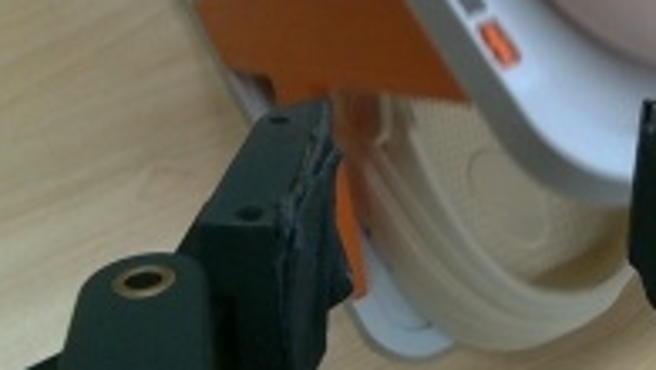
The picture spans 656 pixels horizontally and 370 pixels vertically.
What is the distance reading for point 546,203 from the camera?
262mm

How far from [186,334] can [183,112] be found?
9.74 inches

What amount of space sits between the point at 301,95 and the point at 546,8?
0.113 metres

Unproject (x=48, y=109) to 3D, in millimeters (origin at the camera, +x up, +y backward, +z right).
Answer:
(30, -301, -109)

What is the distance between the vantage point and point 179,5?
1.074ft

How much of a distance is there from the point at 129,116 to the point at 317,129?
219 mm

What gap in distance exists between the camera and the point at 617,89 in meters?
0.128

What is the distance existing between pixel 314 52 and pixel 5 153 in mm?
147

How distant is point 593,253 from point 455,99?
0.122m

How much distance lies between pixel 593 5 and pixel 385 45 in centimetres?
5.5

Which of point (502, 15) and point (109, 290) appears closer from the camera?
point (109, 290)

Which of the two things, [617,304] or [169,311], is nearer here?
[169,311]

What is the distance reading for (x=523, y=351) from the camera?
0.282m

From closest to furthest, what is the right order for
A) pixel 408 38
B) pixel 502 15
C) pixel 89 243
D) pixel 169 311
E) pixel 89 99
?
pixel 169 311 → pixel 502 15 → pixel 408 38 → pixel 89 243 → pixel 89 99

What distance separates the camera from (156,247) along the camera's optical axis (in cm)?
28.3

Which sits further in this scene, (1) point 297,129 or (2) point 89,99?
(2) point 89,99

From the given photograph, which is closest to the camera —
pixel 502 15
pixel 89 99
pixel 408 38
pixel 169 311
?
pixel 169 311

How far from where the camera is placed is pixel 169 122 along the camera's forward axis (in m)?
0.304

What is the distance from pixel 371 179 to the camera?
10.03 inches

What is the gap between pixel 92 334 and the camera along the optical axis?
0.223 ft

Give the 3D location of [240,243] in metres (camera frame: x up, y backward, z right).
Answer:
(-0.006, -0.077, -0.009)

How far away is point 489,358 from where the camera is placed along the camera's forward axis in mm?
280

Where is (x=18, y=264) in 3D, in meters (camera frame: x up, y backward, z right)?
(-0.028, -0.275, -0.109)
